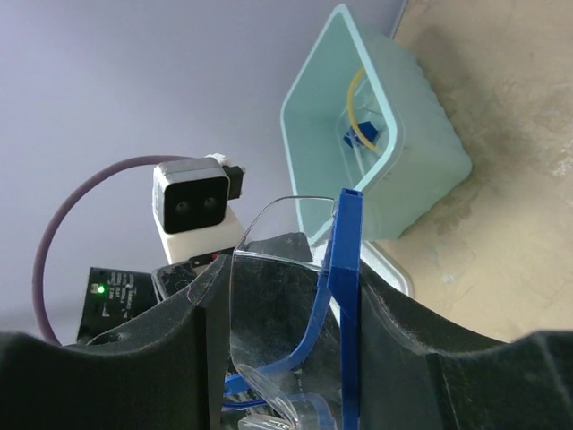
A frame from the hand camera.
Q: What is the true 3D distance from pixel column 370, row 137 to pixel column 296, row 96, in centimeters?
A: 13.9
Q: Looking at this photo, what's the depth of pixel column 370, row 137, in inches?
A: 25.0
